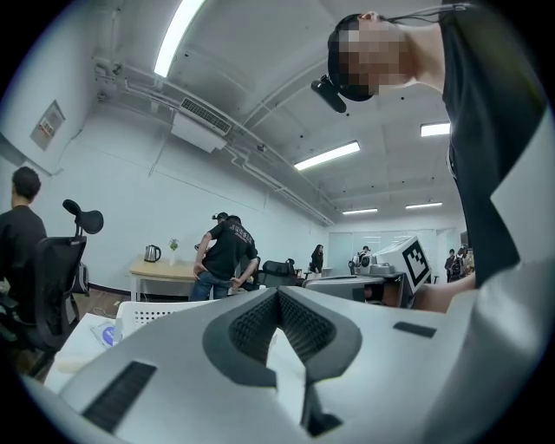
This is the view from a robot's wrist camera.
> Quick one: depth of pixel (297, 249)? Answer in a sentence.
Relative to the camera, pixel (297, 249) sits at a depth of 4.5 m.
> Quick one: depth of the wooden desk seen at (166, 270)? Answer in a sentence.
Relative to the camera, the wooden desk seen at (166, 270) sits at a depth of 1.2 m.
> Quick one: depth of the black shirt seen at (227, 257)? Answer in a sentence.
Relative to the camera, the black shirt seen at (227, 257) sits at a depth of 1.2 m.
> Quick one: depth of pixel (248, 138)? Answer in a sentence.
Relative to the camera, pixel (248, 138) sits at a depth of 2.5 m.
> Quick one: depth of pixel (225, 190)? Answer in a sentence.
Relative to the camera, pixel (225, 190) sits at a depth of 2.8 m.
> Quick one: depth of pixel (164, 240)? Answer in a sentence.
Relative to the camera, pixel (164, 240) sits at a depth of 1.9 m.
